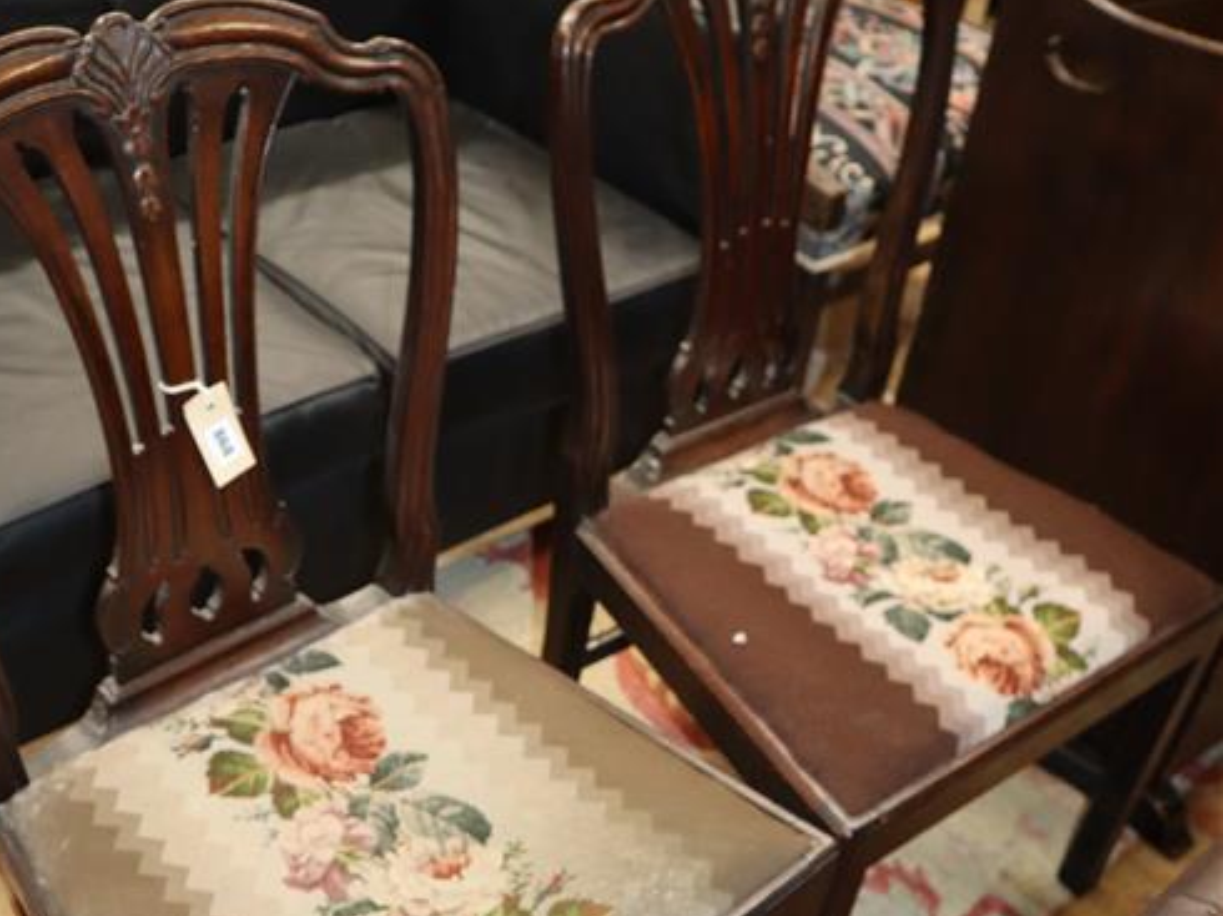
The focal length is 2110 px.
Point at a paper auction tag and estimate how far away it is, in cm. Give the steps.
Pixel: (218, 435)
Edge pixels: (203, 390), (230, 482)
Size in the image = √((230 - 203)² + (482 - 390)²) = 96 px
Physical size ≈ 7.7 cm
Depth = focal length × physical size / size in the image = 2110 × 7.7 / 96 = 169.2 cm
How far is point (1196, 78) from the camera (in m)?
1.888
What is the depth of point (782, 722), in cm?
185.4
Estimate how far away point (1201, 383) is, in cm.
203.2
